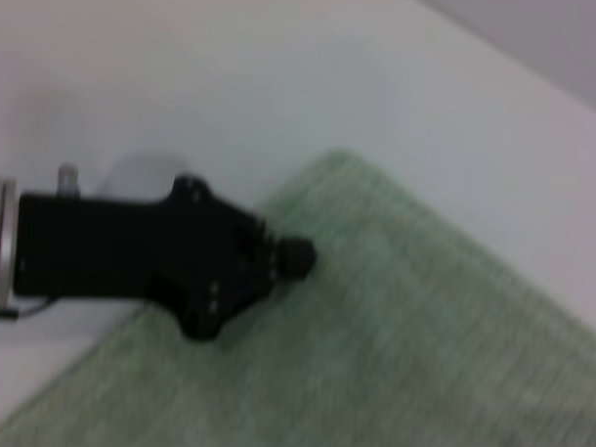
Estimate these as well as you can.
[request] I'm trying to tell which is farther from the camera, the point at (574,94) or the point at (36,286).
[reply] The point at (574,94)
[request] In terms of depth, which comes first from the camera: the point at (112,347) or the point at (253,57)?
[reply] The point at (112,347)
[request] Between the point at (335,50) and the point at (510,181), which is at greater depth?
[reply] The point at (335,50)
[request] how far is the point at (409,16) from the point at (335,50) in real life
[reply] Around 6.9 cm
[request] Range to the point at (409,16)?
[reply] Around 44.1 cm
